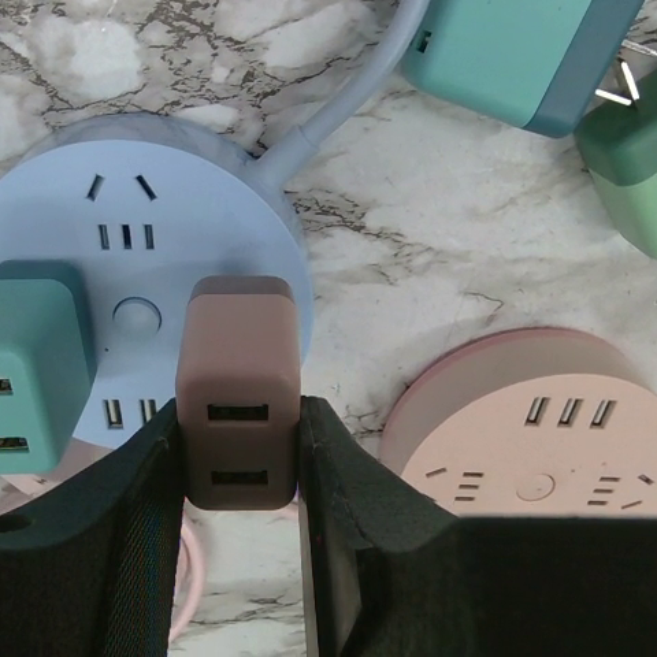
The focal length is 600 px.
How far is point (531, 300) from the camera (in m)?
0.21
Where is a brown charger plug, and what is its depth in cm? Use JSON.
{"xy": [237, 375], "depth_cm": 12.0}
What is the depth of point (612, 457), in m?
0.22
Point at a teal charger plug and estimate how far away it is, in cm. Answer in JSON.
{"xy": [13, 349], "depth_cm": 13.3}
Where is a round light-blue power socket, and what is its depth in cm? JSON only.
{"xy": [133, 199], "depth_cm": 16.0}
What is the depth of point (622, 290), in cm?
21.3
